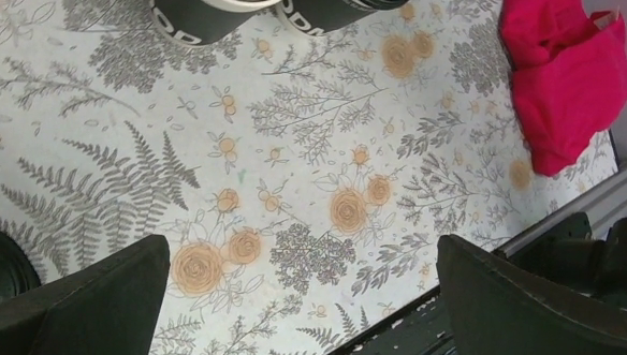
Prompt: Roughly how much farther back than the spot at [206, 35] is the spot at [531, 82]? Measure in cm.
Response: 22.7 centimetres

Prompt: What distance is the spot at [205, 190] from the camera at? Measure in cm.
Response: 35.7 centimetres

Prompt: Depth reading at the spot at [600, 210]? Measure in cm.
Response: 64.8 centimetres

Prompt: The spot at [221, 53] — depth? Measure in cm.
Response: 37.6 centimetres

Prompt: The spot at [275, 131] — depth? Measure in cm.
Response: 39.4 centimetres

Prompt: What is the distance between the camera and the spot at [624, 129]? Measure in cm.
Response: 74.2 centimetres

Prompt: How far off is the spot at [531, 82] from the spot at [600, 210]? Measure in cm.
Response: 23.6 centimetres

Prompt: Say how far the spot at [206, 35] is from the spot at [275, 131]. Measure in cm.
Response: 10.1 centimetres

